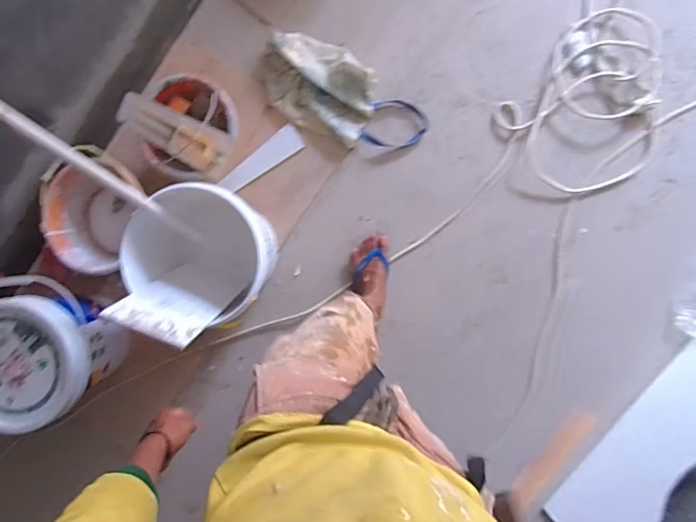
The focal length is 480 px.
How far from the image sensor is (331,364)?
645 mm

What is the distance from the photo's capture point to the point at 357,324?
788mm

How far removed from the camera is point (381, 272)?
127.1 cm

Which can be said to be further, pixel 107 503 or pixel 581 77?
pixel 581 77

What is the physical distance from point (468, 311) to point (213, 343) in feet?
2.362

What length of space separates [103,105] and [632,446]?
1588 mm

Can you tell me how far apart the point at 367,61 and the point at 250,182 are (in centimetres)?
47.0

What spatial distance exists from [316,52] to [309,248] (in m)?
0.529

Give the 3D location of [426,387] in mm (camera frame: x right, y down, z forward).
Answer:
(221, 366, 1407)

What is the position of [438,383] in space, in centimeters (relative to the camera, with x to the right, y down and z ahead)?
(25.4, 35.2, 140.5)

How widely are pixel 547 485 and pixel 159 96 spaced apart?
4.721 feet

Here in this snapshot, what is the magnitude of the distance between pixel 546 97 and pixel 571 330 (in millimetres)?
618

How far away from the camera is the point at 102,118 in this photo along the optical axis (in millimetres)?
1199

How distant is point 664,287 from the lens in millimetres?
1360

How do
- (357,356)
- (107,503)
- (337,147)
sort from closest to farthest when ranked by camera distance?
(107,503), (357,356), (337,147)

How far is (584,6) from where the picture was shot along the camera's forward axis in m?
1.300

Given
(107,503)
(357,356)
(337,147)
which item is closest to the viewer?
(107,503)

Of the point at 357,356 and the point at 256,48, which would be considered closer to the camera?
the point at 357,356

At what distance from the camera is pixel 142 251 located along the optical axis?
1.020 m

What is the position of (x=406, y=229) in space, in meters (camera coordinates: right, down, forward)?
(0.158, -0.087, 1.361)

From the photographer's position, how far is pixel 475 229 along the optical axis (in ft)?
4.455

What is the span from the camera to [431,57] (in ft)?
4.330
